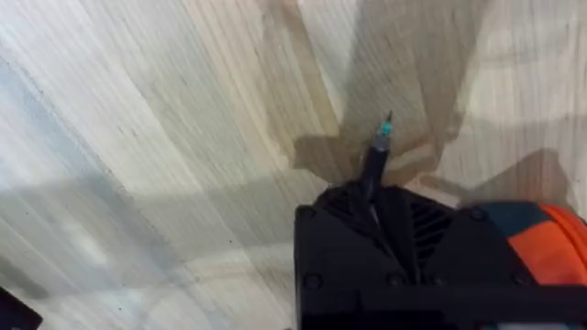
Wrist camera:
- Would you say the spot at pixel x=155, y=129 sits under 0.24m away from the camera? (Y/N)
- Y.
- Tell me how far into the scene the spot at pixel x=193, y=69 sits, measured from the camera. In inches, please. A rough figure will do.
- 7in, roughly.
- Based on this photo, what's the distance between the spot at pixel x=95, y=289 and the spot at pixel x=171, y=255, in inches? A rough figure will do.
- ~3in
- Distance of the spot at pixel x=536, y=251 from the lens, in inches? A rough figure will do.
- It's 7in away.
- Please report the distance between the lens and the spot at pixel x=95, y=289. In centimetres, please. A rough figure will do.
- 26cm from the camera.
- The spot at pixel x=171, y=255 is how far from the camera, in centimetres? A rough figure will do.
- Roughly 24cm from the viewpoint.
